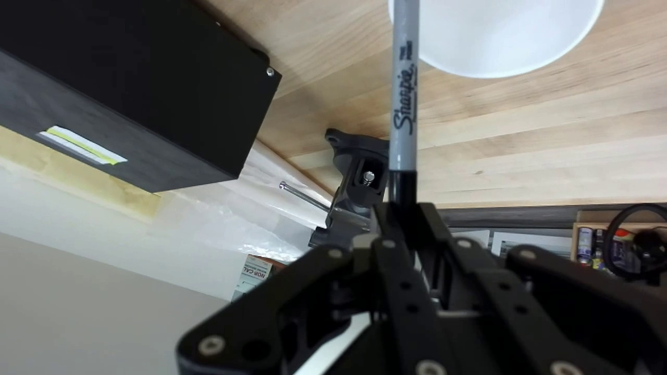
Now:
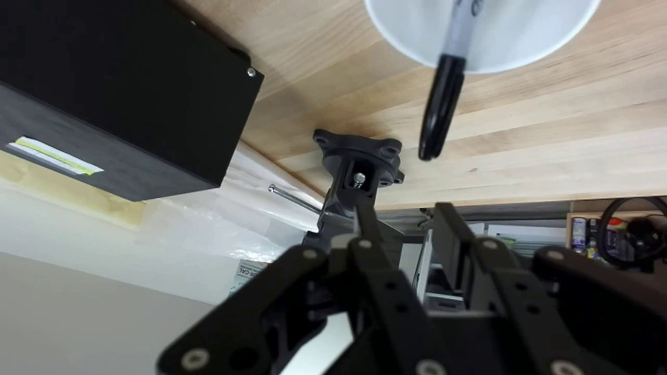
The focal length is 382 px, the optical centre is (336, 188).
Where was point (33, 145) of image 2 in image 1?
[63, 134]
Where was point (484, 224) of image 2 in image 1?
[490, 231]
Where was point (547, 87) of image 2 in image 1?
[551, 93]
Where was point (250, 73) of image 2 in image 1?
[269, 72]
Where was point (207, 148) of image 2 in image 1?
[227, 142]
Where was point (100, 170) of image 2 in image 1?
[123, 160]
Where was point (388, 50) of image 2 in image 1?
hidden
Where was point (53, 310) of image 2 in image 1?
[67, 296]
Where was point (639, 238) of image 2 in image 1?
[645, 250]
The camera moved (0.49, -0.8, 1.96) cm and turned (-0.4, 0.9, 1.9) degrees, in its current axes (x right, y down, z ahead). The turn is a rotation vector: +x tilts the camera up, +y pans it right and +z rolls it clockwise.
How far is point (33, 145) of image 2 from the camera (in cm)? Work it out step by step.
In image 1: (63, 134)
Lens distortion: small
Without the rotation = (63, 134) rotated by (0.4, -0.9, -1.9) degrees = (52, 140)
Parallax in x = 52 - 33 = 19 px
Pixels from centre = 52 - 336 = -284 px
Depth = (focal length * move right - pixels from centre * move ahead) / parallax = (382 * 0.49 - (-284) * 1.96) / 19 = (187.18 - (-556.64)) / 19 = 743.82 / 19 = 39.1 cm
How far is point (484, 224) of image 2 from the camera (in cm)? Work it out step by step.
In image 1: (490, 231)
Lens distortion: small
Without the rotation = (490, 231) rotated by (0.4, -0.9, -1.9) degrees = (484, 223)
Parallax in y = 223 - 224 = -1 px, too small to triangulate
Estimated depth ~ 296.2 cm
